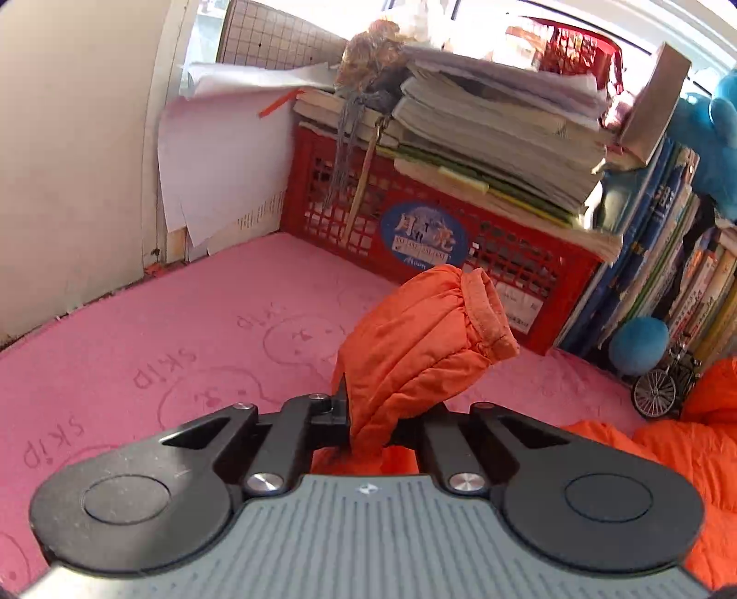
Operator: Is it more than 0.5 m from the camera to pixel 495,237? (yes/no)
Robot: No
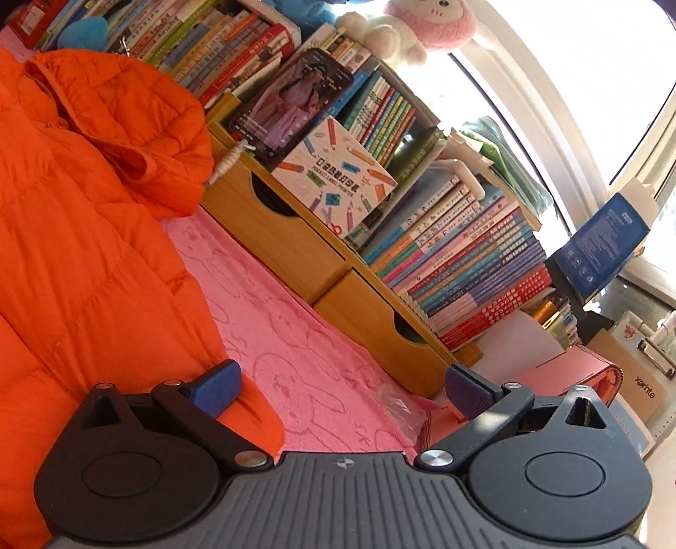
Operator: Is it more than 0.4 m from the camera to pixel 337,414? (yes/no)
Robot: No
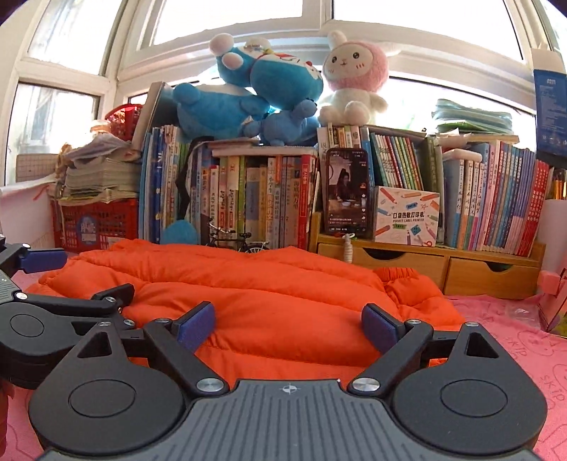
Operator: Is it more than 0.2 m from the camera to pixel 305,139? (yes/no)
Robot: Yes
